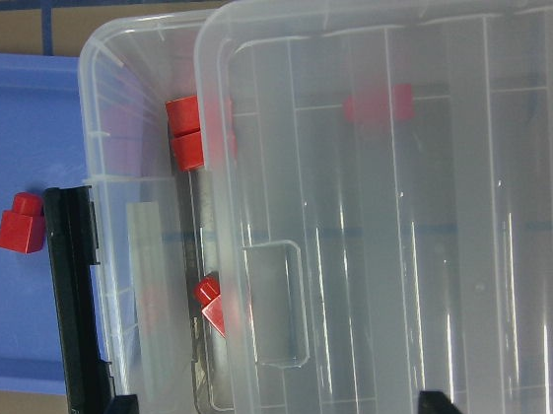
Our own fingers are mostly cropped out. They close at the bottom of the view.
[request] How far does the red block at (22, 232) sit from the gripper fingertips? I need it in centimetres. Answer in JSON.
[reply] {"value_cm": 36.4}
